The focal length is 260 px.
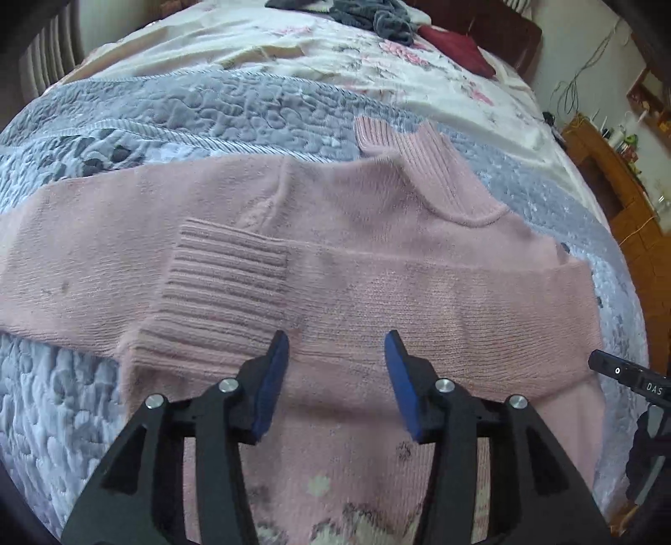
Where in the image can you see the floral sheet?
(293, 50)

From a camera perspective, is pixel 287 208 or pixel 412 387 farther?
pixel 287 208

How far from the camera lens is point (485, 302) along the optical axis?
186mm

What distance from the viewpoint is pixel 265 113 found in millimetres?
230

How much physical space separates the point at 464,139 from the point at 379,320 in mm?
344

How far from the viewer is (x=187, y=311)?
0.401ft

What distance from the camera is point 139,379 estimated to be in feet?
0.305

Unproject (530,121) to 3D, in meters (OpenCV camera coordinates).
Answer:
(0.647, -0.515, 0.557)

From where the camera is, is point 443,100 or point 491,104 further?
point 491,104

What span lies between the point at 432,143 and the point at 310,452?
31.8 centimetres

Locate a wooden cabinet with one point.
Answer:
(607, 180)

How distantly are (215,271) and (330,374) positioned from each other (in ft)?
0.284

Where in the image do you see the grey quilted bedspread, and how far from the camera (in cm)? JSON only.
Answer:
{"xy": [209, 109], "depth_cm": 20.5}

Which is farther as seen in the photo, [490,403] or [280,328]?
[280,328]

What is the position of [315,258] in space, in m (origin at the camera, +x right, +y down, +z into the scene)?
(-0.014, -0.011, 0.166)

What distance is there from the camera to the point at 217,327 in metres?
0.125

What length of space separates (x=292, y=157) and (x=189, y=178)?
0.086 metres

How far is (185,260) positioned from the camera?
134 mm

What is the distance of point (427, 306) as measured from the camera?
17.2 centimetres

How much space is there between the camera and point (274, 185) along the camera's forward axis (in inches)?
7.19
